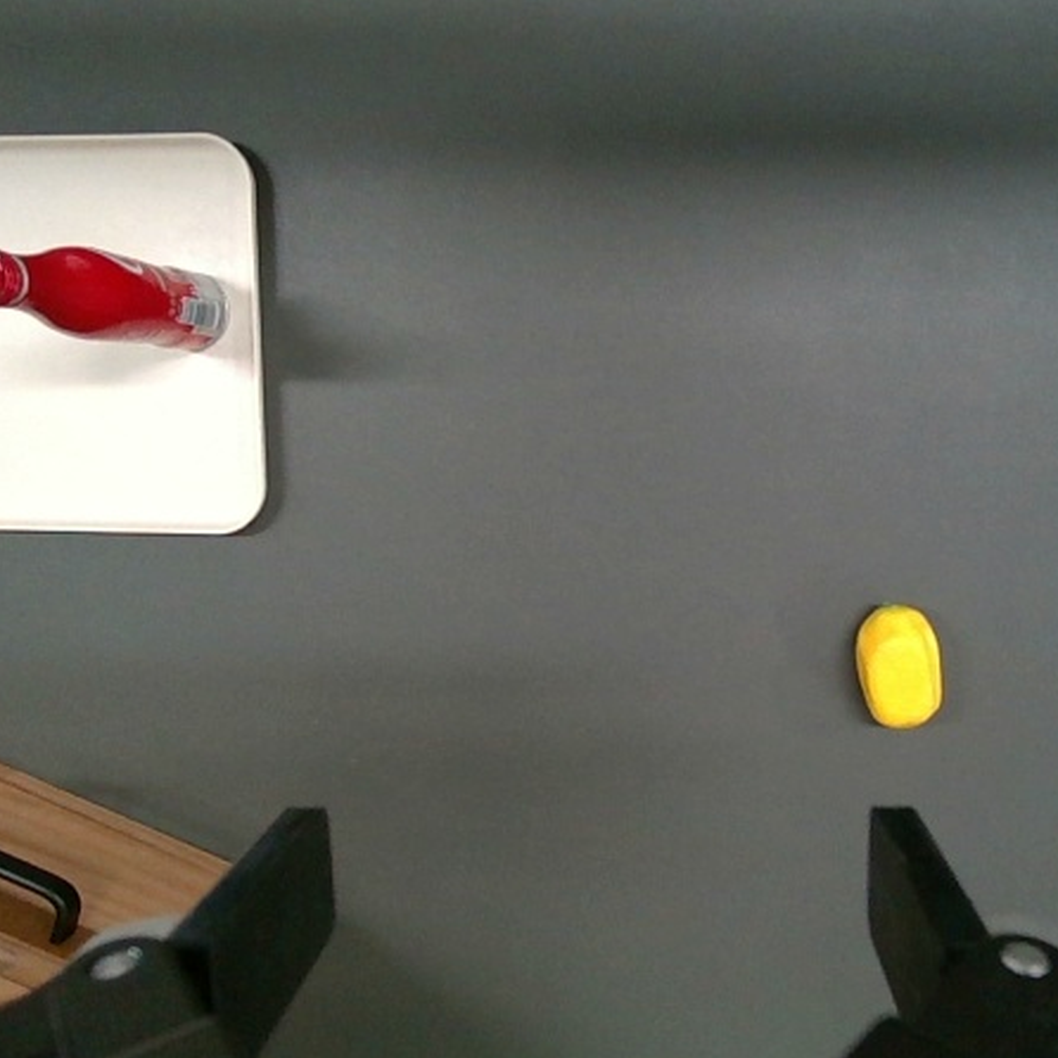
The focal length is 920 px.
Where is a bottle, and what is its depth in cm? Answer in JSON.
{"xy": [96, 295], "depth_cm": 49.3}
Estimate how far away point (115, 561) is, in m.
0.64
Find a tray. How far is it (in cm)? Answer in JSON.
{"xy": [15, 425], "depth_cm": 63.6}
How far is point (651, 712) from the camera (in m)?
0.63
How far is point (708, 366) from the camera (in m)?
0.60
